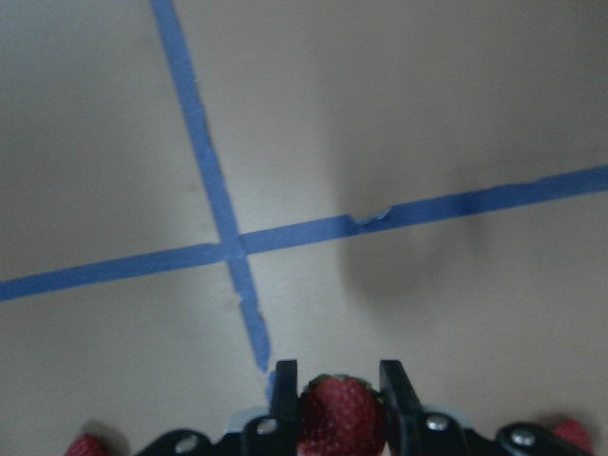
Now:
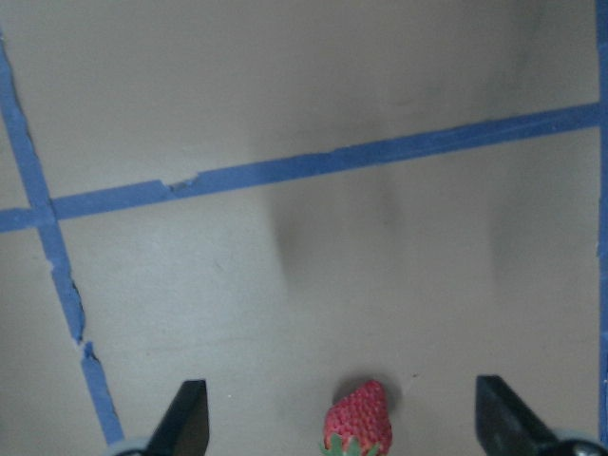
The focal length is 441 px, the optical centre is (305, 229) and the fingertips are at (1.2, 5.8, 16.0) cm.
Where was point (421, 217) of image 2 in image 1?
out of view
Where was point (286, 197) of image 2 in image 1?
[484, 228]
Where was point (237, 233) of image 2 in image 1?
[430, 266]
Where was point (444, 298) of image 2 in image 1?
out of view
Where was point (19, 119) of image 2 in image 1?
[211, 158]
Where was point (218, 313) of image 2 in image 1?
[407, 345]
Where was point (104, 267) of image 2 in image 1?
[293, 299]
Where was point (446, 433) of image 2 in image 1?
out of view
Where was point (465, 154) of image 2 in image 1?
out of view
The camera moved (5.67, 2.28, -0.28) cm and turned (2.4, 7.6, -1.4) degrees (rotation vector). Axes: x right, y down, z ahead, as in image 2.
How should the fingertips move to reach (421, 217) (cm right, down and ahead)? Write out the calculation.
Match in image 1: out of view, so can't triangulate
Depth by eye ≈ 19.2 cm
Right of the camera = (x - centre x) × depth / focal length = (421 - 305) × 19.2 / 441 = 5.1 cm
Down from the camera = (y - centre y) × depth / focal length = (217 - 229) × 19.2 / 441 = -0.5 cm
From the fingertips = (right, down, depth) - fingertips = (5.1, -0.5, 19.2) - (1.2, 5.8, 16.0) = (3.9, -6.3, 3.2) cm
Between the fingers? no
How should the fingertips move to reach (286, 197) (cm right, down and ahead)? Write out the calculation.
Match in image 1: (484, 228)
Lens distortion: small
Without the rotation = (484, 228) rotated by (-2.4, -7.6, 1.4) degrees = (419, 250)
Shift in x = 419 - 286 = 133 px
Pixels from centre = 419 - 305 = 114 px
Depth = (focal length × move right - pixels from centre × move ahead) / shift = (441 × 5.67 - 114 × (-0.28)) / 133 = (2500.47 - (-31.92)) / 133 = 2532.39 / 133 = 19.0 cm
Right of the camera = (x - centre x) × depth / focal length = (286 - 305) × 19.0 / 441 = -0.8 cm
Down from the camera = (y - centre y) × depth / focal length = (197 - 229) × 19.0 / 441 = -1.4 cm
From the fingertips = (right, down, depth) - fingertips = (-0.8, -1.4, 19.0) - (1.2, 5.8, 16.0) = (-2.0, -7.2, 3.0) cm
Between the fingers? no
